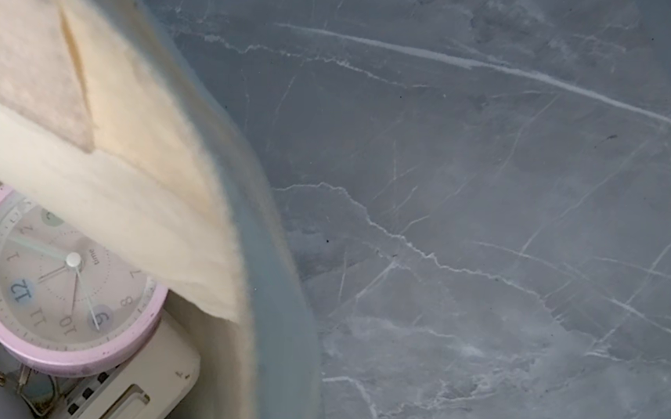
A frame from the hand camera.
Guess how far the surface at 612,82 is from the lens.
34.7 cm.
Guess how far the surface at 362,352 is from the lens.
31.4 cm.
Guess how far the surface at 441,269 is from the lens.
32.4 cm.
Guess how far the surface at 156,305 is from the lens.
19.7 cm.
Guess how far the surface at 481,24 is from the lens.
35.5 cm.
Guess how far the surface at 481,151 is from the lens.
33.8 cm.
